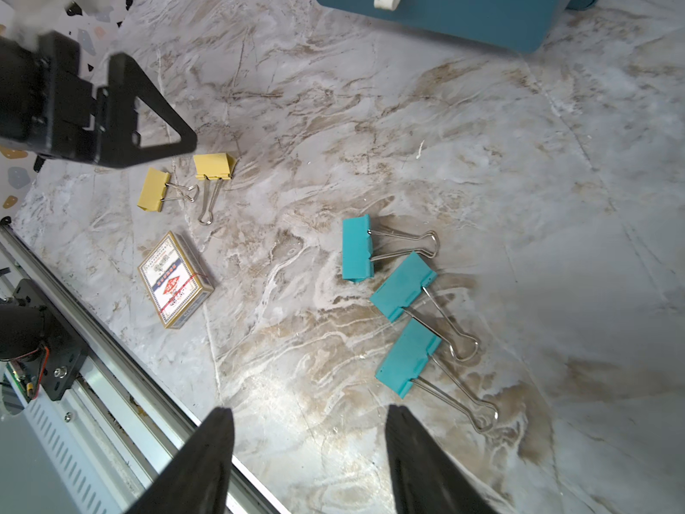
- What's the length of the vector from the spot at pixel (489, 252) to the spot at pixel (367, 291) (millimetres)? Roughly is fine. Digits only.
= 98
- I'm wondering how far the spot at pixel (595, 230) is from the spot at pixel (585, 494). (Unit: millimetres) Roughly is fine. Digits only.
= 156
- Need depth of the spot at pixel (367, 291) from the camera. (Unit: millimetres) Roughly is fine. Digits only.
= 255
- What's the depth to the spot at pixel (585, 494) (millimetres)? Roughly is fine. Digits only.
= 191
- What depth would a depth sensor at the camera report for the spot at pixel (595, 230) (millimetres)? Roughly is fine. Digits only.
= 223
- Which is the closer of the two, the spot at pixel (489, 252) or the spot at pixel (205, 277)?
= spot at pixel (489, 252)
